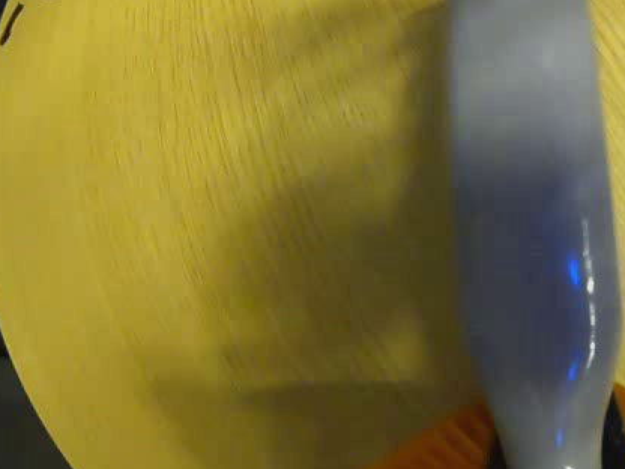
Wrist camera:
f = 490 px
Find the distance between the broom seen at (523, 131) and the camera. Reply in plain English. Around 87mm.
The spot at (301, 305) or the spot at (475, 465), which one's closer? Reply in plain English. The spot at (475, 465) is closest.
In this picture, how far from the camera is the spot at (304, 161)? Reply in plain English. Approximately 186mm.
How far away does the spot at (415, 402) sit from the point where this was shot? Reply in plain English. Estimated at 168mm.
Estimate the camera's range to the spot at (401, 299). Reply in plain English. 169mm.
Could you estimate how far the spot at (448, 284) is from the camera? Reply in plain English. The camera is 161mm from the spot at (448, 284).
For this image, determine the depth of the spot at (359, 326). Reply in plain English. About 177mm from the camera.
